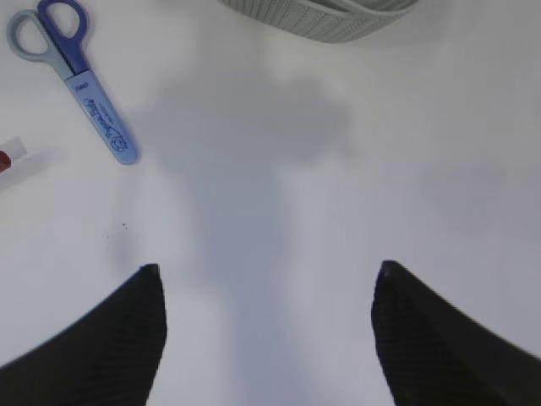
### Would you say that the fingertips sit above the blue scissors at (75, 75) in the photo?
No.

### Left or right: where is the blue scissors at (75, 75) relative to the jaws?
Looks like left.

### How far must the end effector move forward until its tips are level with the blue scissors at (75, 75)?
It's 0.194 metres.

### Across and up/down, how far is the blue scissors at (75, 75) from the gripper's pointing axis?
Move 0.127 metres to the left and 0.024 metres up.

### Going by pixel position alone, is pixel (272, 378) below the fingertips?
Yes.

